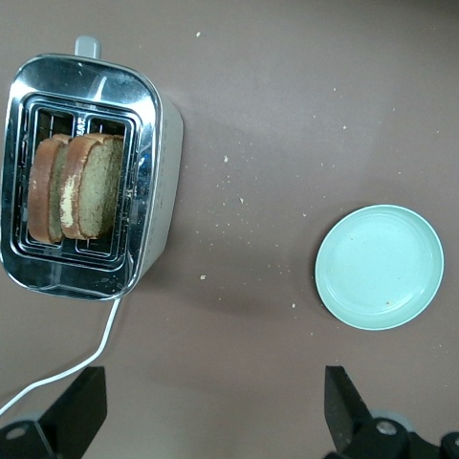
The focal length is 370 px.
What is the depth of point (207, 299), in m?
0.588
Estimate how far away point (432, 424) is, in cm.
63.4
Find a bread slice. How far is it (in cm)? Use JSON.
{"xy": [94, 164], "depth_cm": 34.8}
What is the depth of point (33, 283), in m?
0.391
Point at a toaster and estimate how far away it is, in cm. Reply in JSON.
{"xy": [78, 95], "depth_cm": 35.7}
